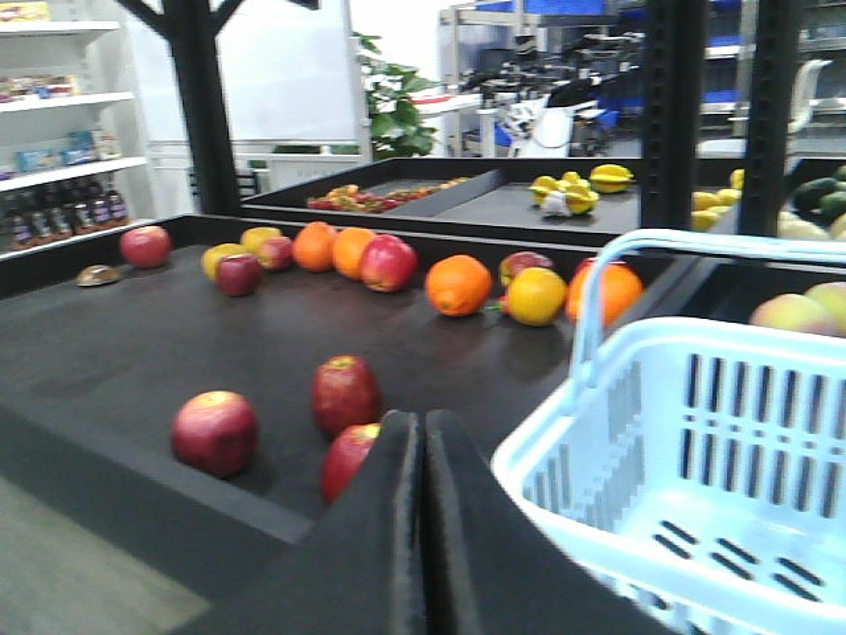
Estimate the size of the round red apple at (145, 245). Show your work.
Actual size ≈ 8.4 cm
Opposite edges: (145, 226), (145, 267)
Size in the image = 267 − 226 = 41 px
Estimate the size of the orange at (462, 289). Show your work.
Actual size ≈ 9.4 cm
Opposite edges: (436, 263), (481, 308)
Size in the image = √((481 − 436)² + (308 − 263)²) = 64 px
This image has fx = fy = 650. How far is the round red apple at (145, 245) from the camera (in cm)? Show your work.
Distance from the camera = focal length × actual size ÷ size in the image = 650 × 8.4 ÷ 41 = 133.2 cm
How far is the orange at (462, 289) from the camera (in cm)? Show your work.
Distance from the camera = focal length × actual size ÷ size in the image = 650 × 9.4 ÷ 64 = 95.5 cm
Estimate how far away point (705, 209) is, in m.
1.301
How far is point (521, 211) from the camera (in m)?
1.587
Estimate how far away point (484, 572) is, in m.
0.069
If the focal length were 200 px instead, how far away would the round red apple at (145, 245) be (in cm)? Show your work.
Distance from the camera = focal length × actual size ÷ size in the image = 200 × 8.4 ÷ 41 = 41.0 cm
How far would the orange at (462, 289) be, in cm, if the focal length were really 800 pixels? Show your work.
Distance from the camera = focal length × actual size ÷ size in the image = 800 × 9.4 ÷ 64 = 117.5 cm
